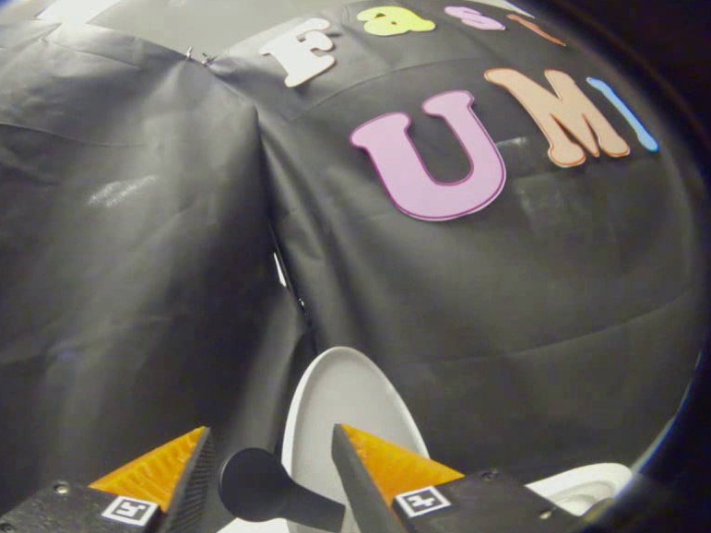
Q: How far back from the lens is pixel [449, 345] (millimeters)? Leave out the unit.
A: 529
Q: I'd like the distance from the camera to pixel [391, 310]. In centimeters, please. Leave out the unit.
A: 58.6
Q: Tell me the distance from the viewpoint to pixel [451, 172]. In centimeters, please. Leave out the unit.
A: 57.7
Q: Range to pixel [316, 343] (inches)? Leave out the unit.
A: 21.8
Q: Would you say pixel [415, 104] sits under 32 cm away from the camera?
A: No
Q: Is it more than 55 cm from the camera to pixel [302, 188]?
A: Yes
